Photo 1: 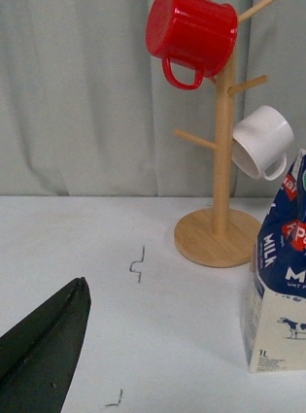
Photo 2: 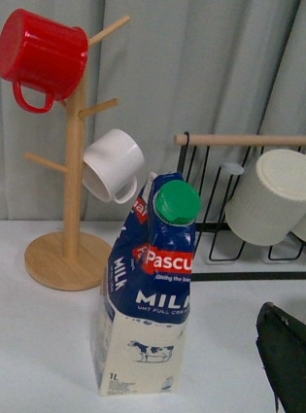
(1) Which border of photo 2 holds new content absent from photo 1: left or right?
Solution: right
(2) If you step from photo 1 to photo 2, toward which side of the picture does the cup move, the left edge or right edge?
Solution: left edge
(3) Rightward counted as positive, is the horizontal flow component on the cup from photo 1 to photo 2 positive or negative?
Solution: negative
